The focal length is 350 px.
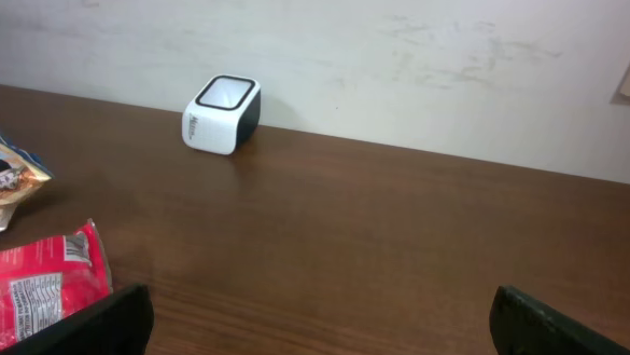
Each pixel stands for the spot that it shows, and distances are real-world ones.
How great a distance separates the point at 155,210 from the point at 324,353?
0.826 ft

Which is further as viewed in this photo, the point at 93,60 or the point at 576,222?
the point at 93,60

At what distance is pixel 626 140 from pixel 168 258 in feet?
2.218

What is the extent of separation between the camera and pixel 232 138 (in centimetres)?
51.7

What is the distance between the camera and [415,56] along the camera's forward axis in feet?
1.774

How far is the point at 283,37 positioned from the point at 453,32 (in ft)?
0.866

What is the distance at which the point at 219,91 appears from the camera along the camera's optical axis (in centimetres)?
55.1

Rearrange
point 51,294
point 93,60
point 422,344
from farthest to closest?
point 93,60 > point 422,344 > point 51,294

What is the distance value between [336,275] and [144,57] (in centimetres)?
54.1

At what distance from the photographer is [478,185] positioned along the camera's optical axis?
523mm

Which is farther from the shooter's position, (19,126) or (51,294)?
(19,126)

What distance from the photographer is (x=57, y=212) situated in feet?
1.264

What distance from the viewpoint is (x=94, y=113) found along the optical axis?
0.634 m

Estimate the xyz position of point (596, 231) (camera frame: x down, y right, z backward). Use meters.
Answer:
(0.070, 0.364, -0.443)

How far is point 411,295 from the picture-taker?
325 millimetres

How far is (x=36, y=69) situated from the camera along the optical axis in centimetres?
69.2

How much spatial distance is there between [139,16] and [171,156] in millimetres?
275

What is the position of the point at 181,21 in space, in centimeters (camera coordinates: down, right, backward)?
(-26.4, -22.6, -58.8)

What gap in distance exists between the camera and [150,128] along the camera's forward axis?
59.5cm

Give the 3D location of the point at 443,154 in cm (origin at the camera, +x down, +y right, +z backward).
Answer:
(-4.0, 22.4, -60.5)

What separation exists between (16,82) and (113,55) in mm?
252

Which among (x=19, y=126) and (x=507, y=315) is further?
(x=19, y=126)

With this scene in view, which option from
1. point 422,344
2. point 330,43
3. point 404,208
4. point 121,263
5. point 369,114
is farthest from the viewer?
point 369,114
